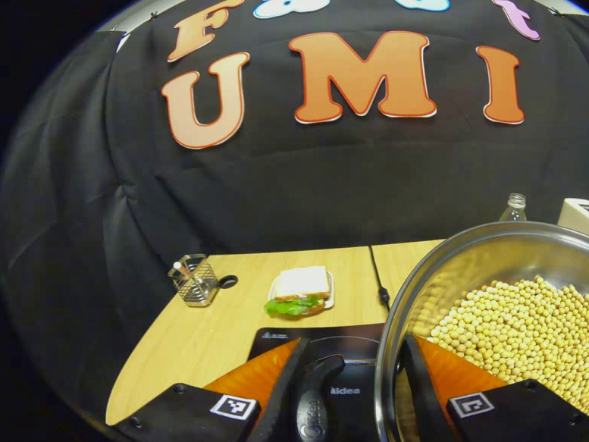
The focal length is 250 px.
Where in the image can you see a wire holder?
(195, 280)

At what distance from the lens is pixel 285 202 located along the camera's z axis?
0.608 m

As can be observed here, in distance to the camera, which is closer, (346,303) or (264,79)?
(346,303)

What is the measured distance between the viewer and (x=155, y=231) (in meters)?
0.754

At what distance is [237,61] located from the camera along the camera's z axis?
1.507ft

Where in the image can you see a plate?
[330,300]

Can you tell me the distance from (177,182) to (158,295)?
0.419m

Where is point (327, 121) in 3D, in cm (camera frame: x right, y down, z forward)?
(6.2, -25.0, 49.2)

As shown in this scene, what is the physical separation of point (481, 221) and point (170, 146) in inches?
34.84

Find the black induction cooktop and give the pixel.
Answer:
(319, 333)

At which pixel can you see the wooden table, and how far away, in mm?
[206, 334], 324 mm

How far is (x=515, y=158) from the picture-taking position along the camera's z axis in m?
0.370

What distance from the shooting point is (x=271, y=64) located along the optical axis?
0.459 meters

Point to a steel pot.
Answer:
(471, 267)

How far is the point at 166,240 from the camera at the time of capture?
2.493 ft

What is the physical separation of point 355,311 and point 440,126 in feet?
1.497

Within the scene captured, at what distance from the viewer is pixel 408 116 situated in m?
0.428

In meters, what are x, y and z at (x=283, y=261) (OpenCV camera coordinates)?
(-0.026, 0.098, 0.512)

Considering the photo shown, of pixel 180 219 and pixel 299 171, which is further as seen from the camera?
pixel 180 219

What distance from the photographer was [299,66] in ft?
1.466

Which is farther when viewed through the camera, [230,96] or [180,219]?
[180,219]

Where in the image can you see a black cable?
(384, 298)

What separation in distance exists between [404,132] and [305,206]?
0.306 metres
